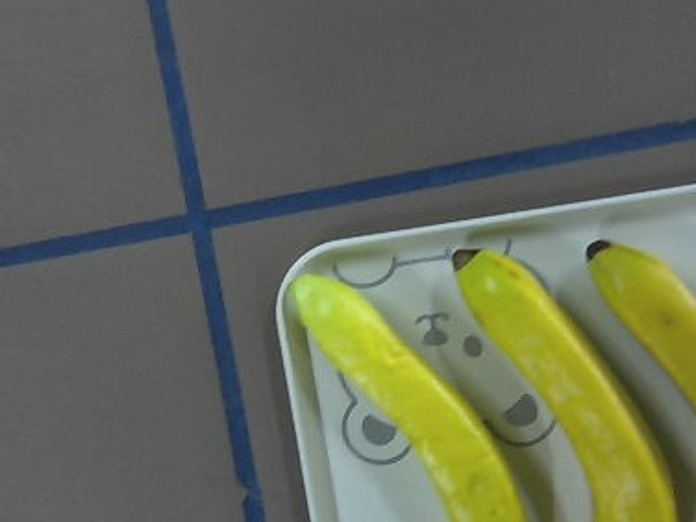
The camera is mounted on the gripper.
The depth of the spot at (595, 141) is 41 centimeters.
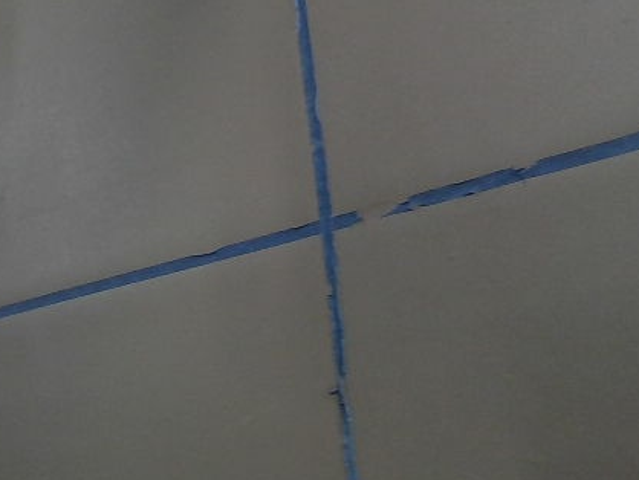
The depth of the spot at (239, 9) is 57 centimeters.
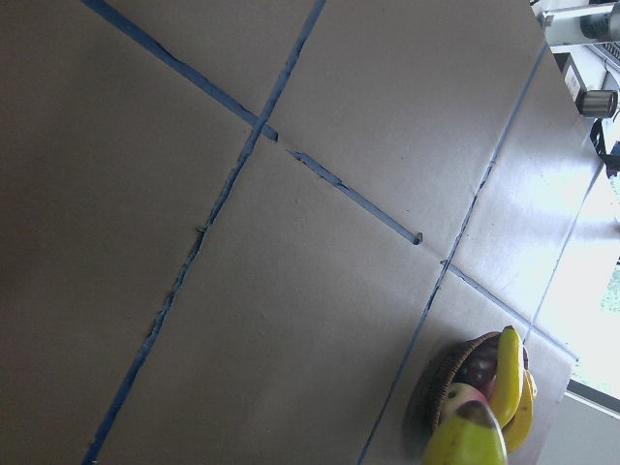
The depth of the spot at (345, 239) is 52 centimeters.
